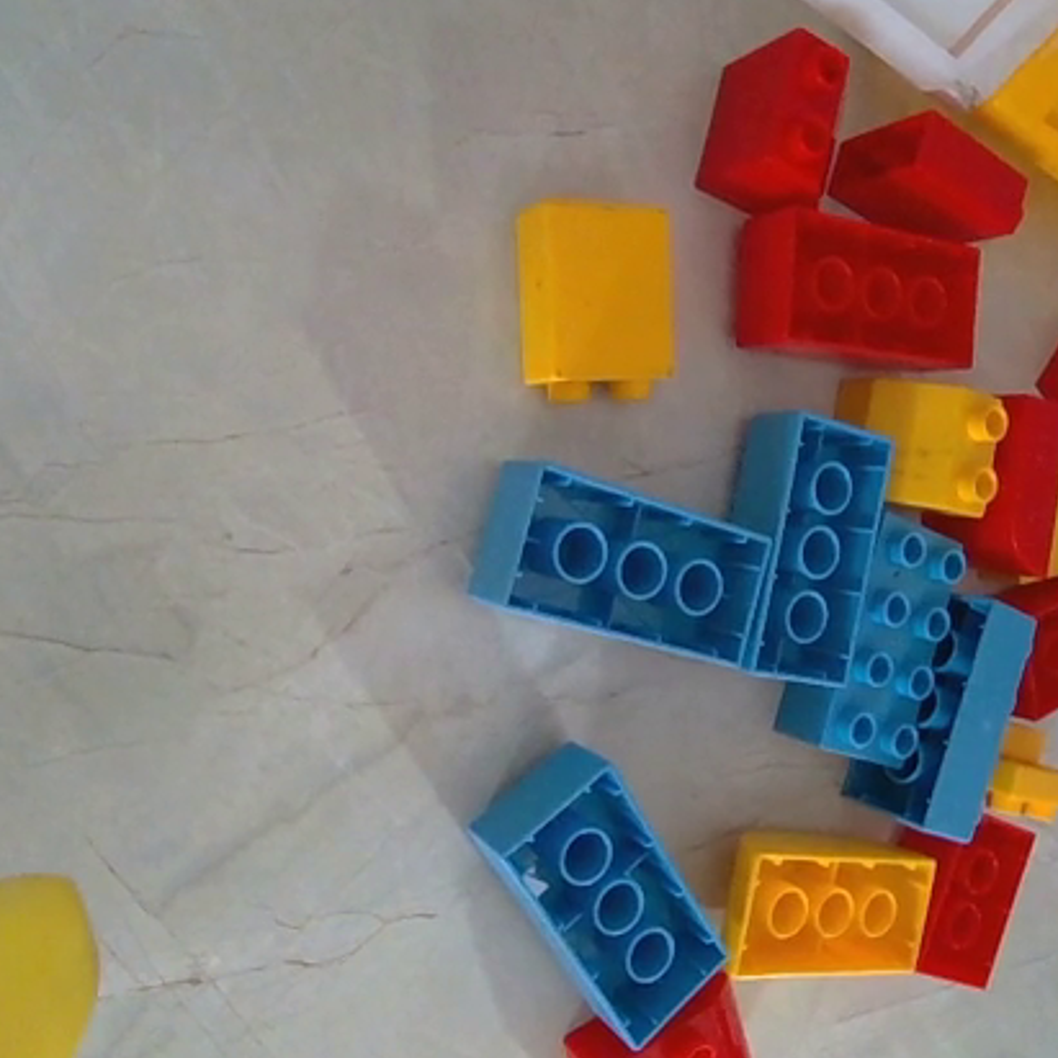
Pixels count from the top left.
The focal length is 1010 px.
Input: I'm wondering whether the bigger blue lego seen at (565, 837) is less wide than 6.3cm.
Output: yes
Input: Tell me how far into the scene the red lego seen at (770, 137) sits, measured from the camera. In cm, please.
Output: 22.5cm
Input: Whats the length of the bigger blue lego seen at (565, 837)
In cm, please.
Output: 6.6cm
